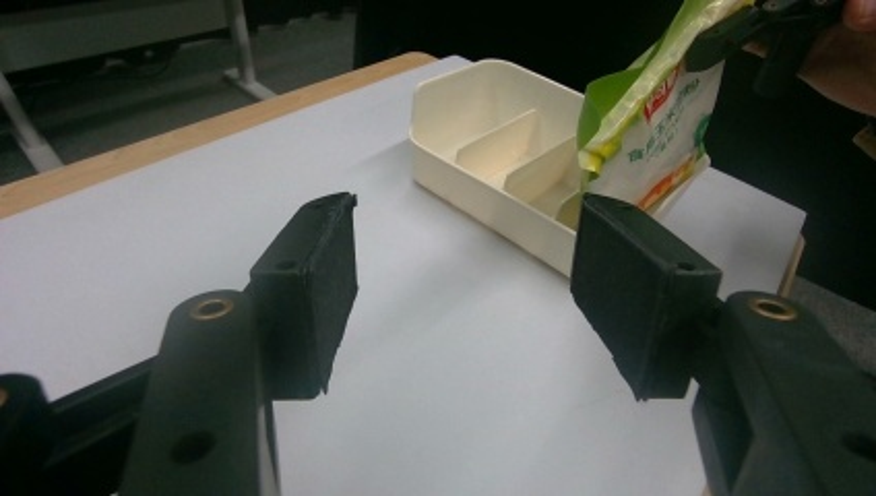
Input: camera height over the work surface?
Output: 27 cm
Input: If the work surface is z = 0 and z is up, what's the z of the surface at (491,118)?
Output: 4 cm
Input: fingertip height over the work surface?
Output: 20 cm
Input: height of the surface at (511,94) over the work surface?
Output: 7 cm
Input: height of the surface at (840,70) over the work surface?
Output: 18 cm
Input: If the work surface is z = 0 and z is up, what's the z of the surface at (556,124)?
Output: 6 cm
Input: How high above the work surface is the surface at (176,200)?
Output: 0 cm
